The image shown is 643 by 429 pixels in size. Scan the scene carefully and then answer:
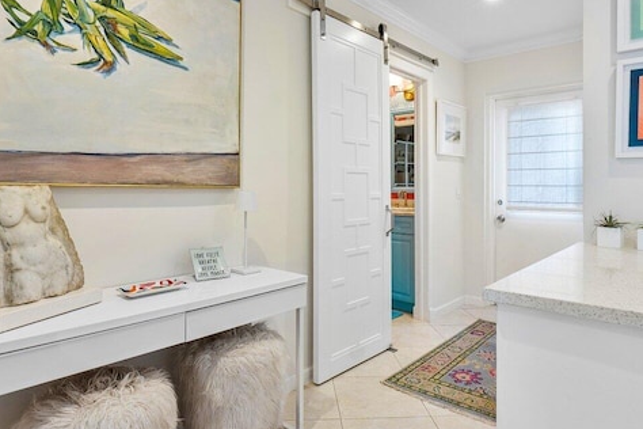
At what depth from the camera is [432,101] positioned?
3.70 meters

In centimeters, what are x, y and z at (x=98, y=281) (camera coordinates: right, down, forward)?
(-90, 27, 167)

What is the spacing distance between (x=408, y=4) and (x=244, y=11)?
5.02ft

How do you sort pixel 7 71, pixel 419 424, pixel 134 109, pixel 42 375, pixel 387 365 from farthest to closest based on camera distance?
pixel 387 365 → pixel 419 424 → pixel 134 109 → pixel 7 71 → pixel 42 375

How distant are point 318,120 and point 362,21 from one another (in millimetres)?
995

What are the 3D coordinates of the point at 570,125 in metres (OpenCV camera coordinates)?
(2.27, -0.82, 3.73)

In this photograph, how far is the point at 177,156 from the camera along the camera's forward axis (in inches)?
74.0

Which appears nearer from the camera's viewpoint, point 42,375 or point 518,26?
point 42,375

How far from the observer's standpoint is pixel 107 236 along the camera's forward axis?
1.70 meters

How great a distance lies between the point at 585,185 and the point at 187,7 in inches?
78.3

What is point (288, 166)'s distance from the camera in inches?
95.0

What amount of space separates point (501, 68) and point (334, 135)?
2.41 m

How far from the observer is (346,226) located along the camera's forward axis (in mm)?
2710

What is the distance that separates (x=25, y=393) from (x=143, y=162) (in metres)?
0.96

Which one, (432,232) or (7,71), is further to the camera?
(432,232)

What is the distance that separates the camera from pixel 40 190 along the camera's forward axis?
1352mm

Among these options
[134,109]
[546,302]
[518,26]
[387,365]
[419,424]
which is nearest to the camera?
[546,302]

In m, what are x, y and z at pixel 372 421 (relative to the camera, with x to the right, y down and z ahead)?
(0.27, 1.07, 2.18)

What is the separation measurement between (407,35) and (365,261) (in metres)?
1.93

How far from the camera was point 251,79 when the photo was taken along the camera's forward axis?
219cm

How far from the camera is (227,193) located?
212cm

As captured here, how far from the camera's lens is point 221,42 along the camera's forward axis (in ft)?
6.62

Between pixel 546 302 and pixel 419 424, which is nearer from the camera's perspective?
pixel 546 302
